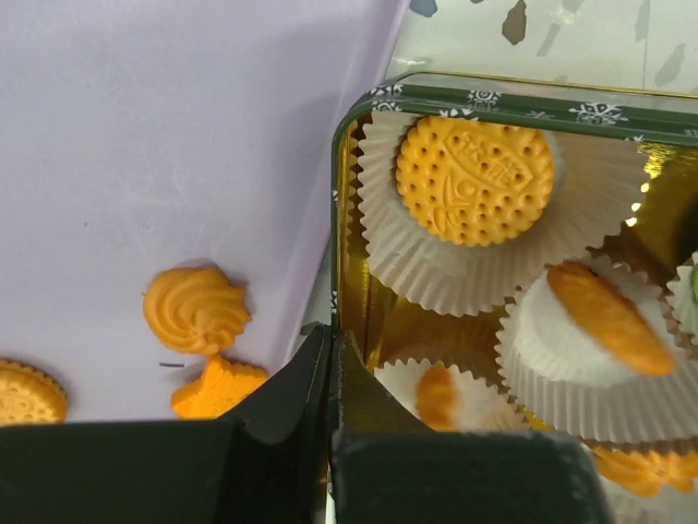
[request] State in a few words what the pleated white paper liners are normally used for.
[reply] Holding individual baked treats
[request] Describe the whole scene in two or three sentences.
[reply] A dark gripper reaches in from the bottom of the view, over the edge of a gold-lined tin with a green rim decorated with snowflakes. Inside the tin, orange-yellow biscuit-like pieces sit in pleated white paper liners. To the left, a few more pieces of various shapes lie on a pale lavender surface.
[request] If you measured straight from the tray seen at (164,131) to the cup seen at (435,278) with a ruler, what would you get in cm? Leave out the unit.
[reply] 10.4
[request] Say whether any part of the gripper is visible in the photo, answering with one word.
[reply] Yes
